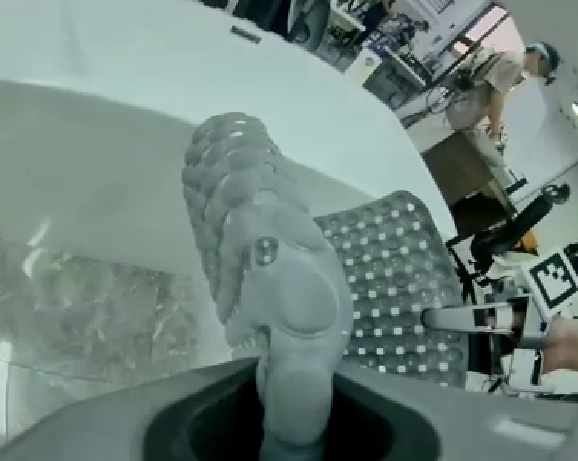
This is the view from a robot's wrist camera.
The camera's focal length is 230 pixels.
Q1. Tell me which of the spot at pixel [368, 270] and the spot at pixel [77, 284] is more distant from the lens.
[A] the spot at pixel [77, 284]
[B] the spot at pixel [368, 270]
A1. A

Q2. camera to the spot at pixel [384, 120] distance pls
[A] 81.6 centimeters
[B] 116.7 centimeters
[C] 57.1 centimeters
A2. A

Q3. From where the camera is, is the spot at pixel [181, 127] the more distant one compared to the spot at pixel [411, 353]?
[A] Yes
[B] No
A3. A

Q4. Tell me how much more distant the spot at pixel [330, 31] is than the spot at pixel [465, 120].
[A] 134.1 centimeters
[B] 243.4 centimeters
A4. A

Q5. What's the as-the-crow-flies distance from the spot at pixel [181, 127] to the spot at pixel [384, 120]?
[A] 177.0 centimeters
[B] 118.3 centimeters
[C] 52.9 centimeters
[D] 79.1 centimeters
A5. D

Q6. how far the spot at pixel [330, 31] from the spot at pixel [465, 120]
[A] 243.5 centimeters
[B] 364.4 centimeters
[C] 162.7 centimeters
A6. A

Q7. Length of the straight line joining the spot at pixel [368, 270] and the spot at pixel [77, 284]?
[A] 76.6 centimeters
[B] 44.5 centimeters
[C] 131.8 centimeters
[D] 25.9 centimeters
A7. A

